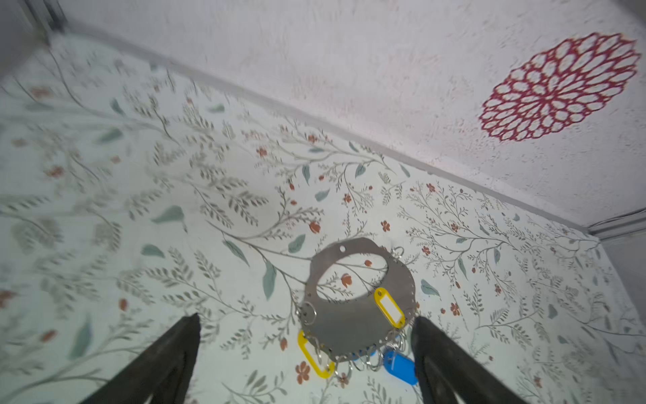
depth to pixel 228,72: 38.0 centimetres
pixel 92,189 observed depth: 23.8 centimetres
distance camera to pixel 430,300: 31.4 centimetres
closer one (pixel 130,273, pixel 334,34): Pixel 130,273
pixel 228,72 to pixel 334,34 straight line: 18.1 centimetres
less depth (pixel 326,337 vs pixel 312,166): Pixel 326,337
